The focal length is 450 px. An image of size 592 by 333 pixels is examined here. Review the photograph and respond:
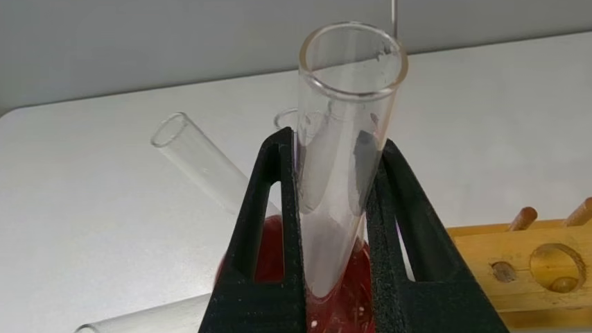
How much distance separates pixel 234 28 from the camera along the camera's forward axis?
1.147ft

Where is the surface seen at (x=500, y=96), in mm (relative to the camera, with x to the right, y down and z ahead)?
(157, -54, 342)

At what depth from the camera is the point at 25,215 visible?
0.379 meters

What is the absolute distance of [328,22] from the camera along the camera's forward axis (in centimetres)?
34.6

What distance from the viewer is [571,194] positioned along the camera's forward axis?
29.8 centimetres

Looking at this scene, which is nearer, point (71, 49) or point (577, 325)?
point (577, 325)

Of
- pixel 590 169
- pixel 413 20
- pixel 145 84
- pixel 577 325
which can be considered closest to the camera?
pixel 577 325

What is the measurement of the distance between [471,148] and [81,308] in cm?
31.1

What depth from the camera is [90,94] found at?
42.4 cm

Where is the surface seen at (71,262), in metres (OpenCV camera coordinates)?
(-0.178, 0.076, 0.350)

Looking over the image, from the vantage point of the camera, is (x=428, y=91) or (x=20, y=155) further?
(x=20, y=155)

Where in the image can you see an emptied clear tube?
(344, 141)

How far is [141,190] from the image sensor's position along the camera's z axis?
36.8cm

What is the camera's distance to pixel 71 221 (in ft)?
1.204

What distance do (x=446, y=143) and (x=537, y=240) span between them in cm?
13.7

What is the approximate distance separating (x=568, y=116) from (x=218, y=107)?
274 millimetres

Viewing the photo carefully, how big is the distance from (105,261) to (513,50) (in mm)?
363

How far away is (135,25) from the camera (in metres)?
0.346
